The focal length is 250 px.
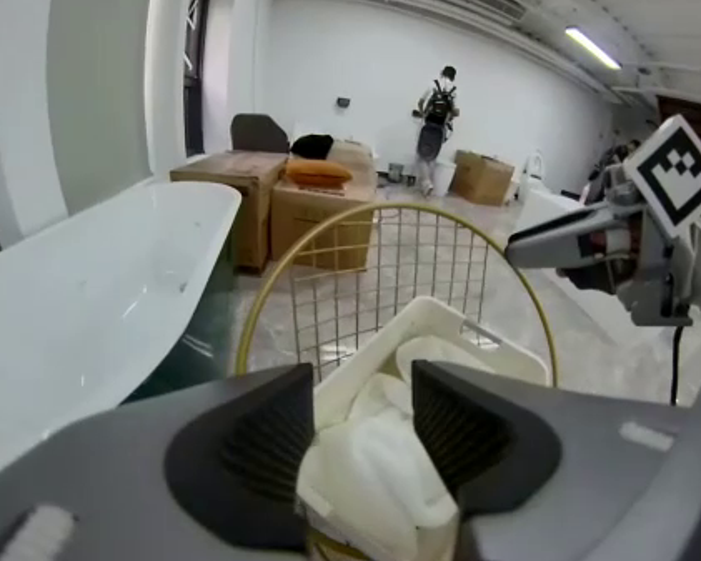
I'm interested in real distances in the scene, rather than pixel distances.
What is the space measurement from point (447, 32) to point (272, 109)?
104.38 inches

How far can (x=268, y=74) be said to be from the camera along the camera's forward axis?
2479 millimetres

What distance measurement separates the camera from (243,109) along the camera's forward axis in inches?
80.59

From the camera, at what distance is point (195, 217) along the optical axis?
99.3 centimetres

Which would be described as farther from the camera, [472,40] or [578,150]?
[578,150]

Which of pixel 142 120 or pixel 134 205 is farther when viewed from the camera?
pixel 142 120

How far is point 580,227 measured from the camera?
0.516 ft

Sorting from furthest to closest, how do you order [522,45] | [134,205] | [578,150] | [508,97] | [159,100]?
[578,150] → [508,97] → [522,45] → [159,100] → [134,205]

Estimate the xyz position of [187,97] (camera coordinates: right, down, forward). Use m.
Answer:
(-1.331, -1.413, 1.468)

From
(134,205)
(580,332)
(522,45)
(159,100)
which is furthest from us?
(522,45)

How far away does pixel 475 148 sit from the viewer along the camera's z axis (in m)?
3.309

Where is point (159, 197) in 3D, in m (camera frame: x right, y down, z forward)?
(-0.834, -0.334, 0.893)

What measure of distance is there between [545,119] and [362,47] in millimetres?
3270

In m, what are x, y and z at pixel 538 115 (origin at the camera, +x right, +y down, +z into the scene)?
(3.151, -2.640, 2.974)

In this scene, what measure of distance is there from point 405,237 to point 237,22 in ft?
7.736

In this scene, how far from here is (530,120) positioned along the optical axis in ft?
9.950

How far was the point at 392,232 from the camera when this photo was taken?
2012mm

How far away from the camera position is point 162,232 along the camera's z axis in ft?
3.090

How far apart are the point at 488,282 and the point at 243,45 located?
2932mm

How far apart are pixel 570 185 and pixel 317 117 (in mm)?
4989

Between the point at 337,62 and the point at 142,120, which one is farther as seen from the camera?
the point at 337,62

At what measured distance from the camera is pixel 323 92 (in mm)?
2708

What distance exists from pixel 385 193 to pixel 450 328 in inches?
105.37
